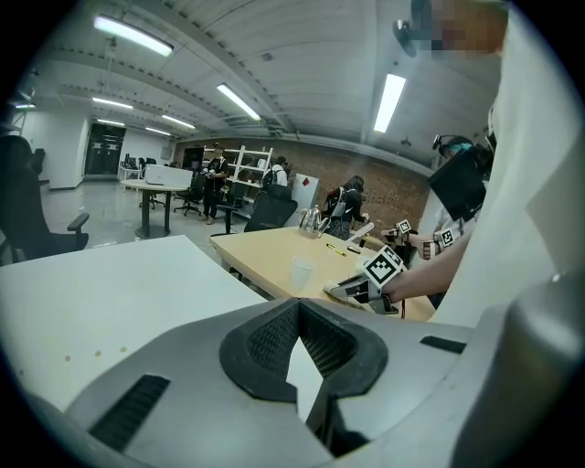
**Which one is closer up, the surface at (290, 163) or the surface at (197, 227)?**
surface at (197, 227)

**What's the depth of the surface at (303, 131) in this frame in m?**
3.26

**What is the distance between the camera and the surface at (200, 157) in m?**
3.21

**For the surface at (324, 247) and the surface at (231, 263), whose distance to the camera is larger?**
surface at (324, 247)

